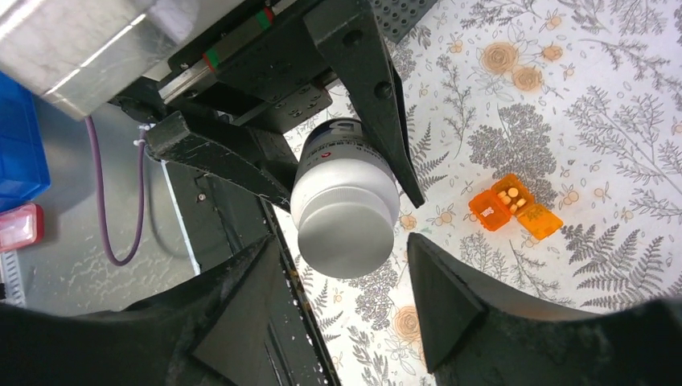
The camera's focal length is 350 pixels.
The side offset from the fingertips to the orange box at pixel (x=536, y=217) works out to 0.191 metres to the right.
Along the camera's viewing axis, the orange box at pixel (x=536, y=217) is 0.343 metres out.
